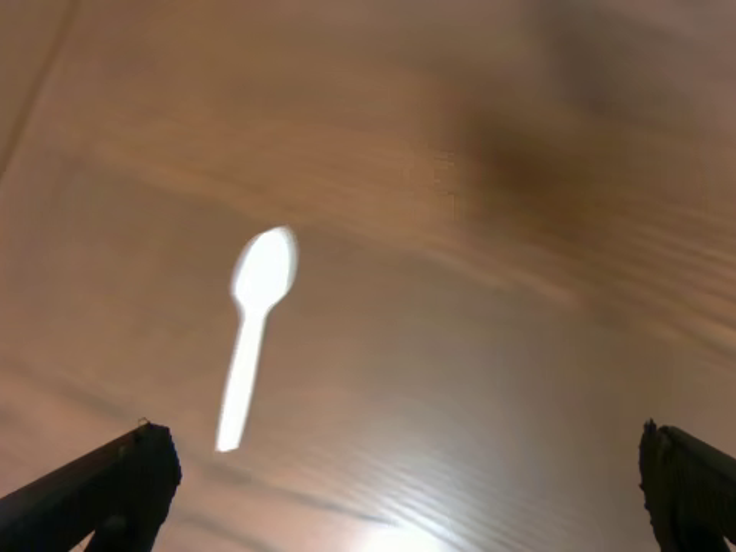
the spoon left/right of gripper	left
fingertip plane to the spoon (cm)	27.9
